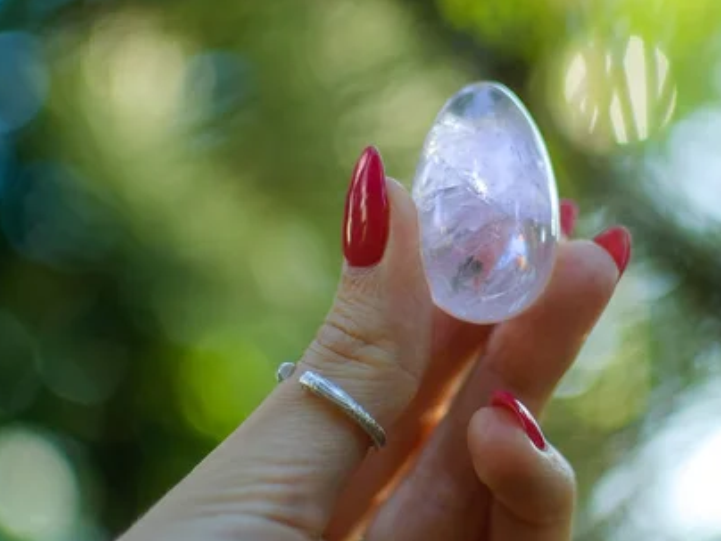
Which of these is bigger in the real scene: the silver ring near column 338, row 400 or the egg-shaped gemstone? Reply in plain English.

The egg-shaped gemstone is the larger one.

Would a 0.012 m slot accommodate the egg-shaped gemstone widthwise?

Nope.

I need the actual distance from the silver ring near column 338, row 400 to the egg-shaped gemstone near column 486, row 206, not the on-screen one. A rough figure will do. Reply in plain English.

My estimate is 0.04 m.

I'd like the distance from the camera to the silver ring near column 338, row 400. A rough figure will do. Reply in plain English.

Its depth is about 0.20 m.

